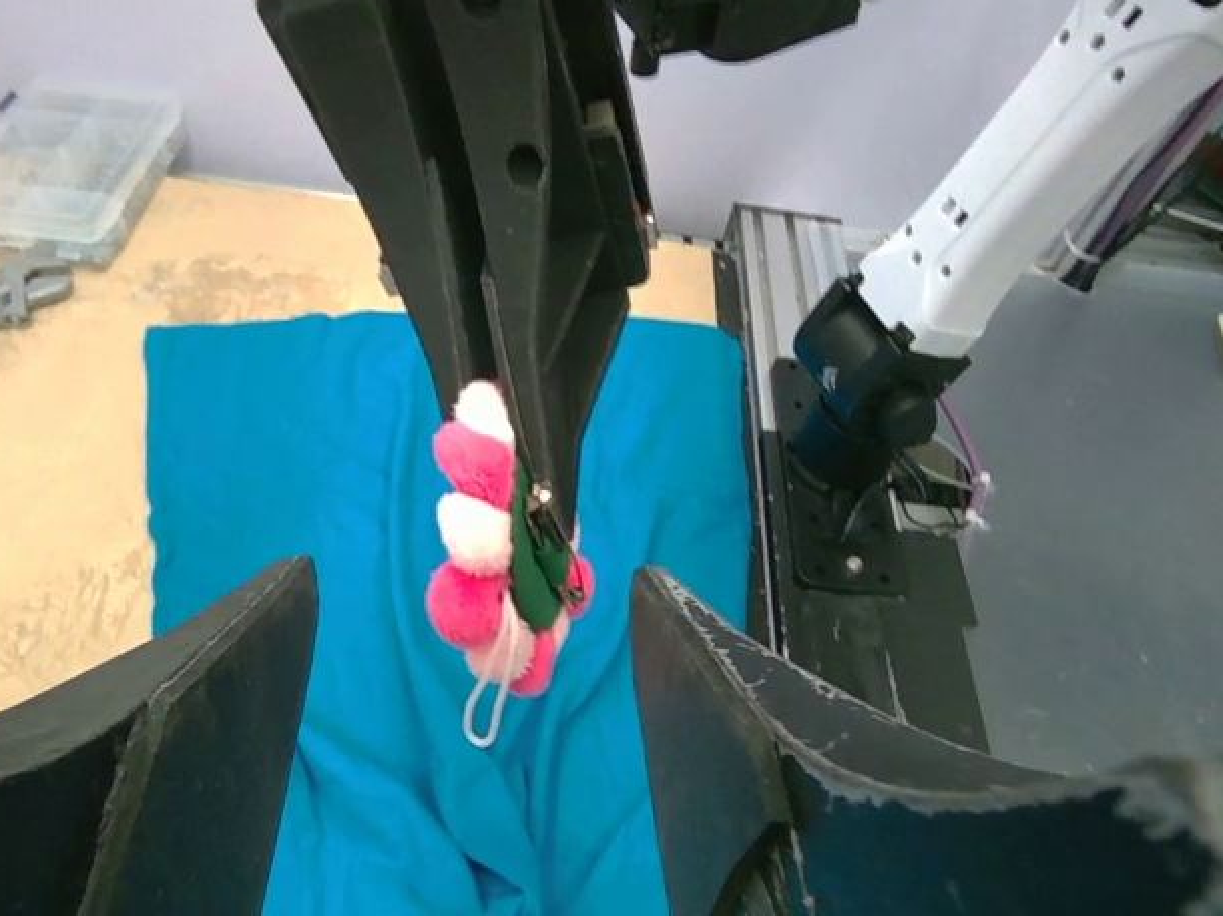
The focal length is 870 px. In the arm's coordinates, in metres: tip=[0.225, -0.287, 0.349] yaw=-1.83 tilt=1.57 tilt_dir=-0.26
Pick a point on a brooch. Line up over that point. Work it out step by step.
Brooch: pixel (486, 551)
Going straight down, the gripper lands at: (470, 681)
Offset right in the picture ~ 0.003 m
Offset up in the picture ~ 0.016 m
Picture right, in the arm's axes = (cos(yaw), sin(yaw)) = (cos(-1.83), sin(-1.83)) = (-0.256, -0.967)
Picture up, in the arm's axes = (-sin(yaw), cos(yaw)) = (0.967, -0.256)
Move = offset right * picture right + offset up * picture up = 0.003 * (-0.256, -0.967) + 0.016 * (0.967, -0.256) = (0.015, -0.007) m
Target = tip + move = (0.225, -0.287) + (0.015, -0.007) = (0.240, -0.294) m
Distance to move = sqrt(0.015**2 + (-0.007)**2) = 0.017 m
Lined up before moving (within 0.02 m)? 0.017 < 0.02, so yes
